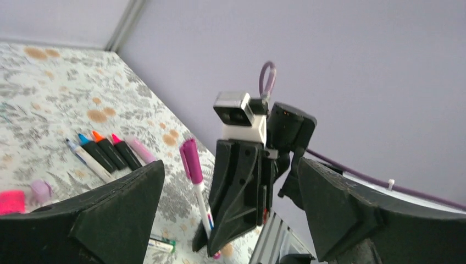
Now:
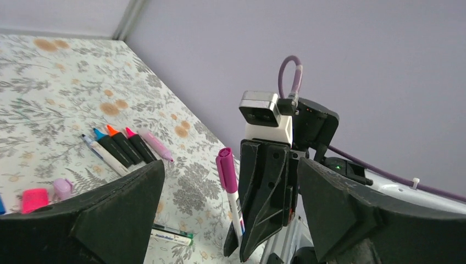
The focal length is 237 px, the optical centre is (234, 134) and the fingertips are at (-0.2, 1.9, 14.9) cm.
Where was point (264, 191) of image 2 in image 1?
[235, 188]
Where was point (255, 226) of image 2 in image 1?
[225, 222]
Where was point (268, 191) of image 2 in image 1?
[239, 187]
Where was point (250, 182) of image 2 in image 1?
[223, 179]
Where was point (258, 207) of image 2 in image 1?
[228, 202]
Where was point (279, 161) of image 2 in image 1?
[250, 159]
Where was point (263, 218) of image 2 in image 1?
[234, 214]
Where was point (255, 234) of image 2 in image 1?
[226, 230]
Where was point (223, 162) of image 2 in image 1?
[187, 152]
